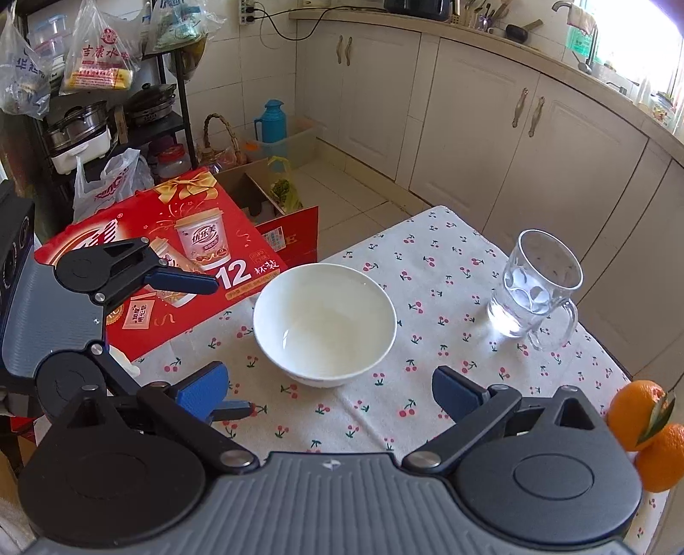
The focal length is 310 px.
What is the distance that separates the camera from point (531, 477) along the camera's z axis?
0.139 feet

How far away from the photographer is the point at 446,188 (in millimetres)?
1134

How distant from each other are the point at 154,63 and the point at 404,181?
1.244 meters

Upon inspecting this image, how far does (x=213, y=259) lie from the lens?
1.272ft

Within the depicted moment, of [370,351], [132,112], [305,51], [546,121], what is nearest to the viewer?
[370,351]

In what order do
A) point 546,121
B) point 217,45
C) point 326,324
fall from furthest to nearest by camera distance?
point 217,45, point 546,121, point 326,324

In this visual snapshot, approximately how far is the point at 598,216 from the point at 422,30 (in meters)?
0.837

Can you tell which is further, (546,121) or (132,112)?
(132,112)

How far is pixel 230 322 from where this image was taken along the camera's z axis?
29.5cm

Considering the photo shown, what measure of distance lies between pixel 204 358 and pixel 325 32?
1519 millimetres

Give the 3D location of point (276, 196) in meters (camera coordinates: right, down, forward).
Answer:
(-0.223, -0.400, 1.252)

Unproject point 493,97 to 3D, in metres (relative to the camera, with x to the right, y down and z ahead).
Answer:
(0.518, -0.624, 0.777)

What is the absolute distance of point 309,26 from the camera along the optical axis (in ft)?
3.739

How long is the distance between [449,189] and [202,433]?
1241mm

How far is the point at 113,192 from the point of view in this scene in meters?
0.776

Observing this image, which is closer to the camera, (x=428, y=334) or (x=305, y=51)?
(x=428, y=334)

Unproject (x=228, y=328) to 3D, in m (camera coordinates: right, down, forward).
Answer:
(-0.098, 0.033, 0.292)

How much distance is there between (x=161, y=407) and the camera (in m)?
0.073

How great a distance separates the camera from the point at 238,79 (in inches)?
50.07

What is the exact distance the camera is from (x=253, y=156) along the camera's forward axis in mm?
1325

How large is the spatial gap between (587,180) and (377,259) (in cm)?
81.8

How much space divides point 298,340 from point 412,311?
4.76 inches

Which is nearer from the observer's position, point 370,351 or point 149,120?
point 370,351
